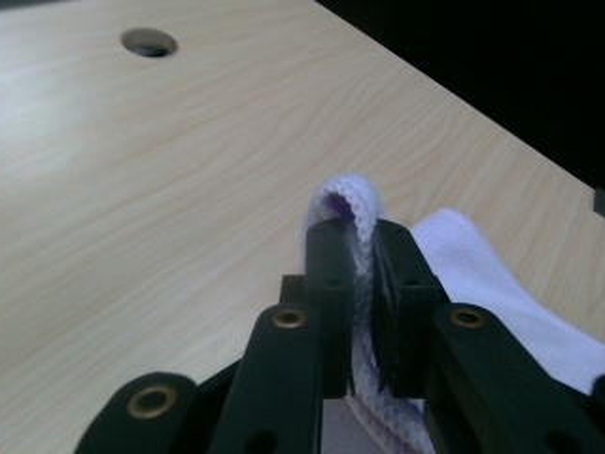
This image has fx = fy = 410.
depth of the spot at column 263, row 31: 45.4 centimetres
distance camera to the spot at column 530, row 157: 44.3 centimetres
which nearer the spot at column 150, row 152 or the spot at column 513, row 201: The spot at column 150, row 152
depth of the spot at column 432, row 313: 7.6 centimetres
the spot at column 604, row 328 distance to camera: 32.0 centimetres
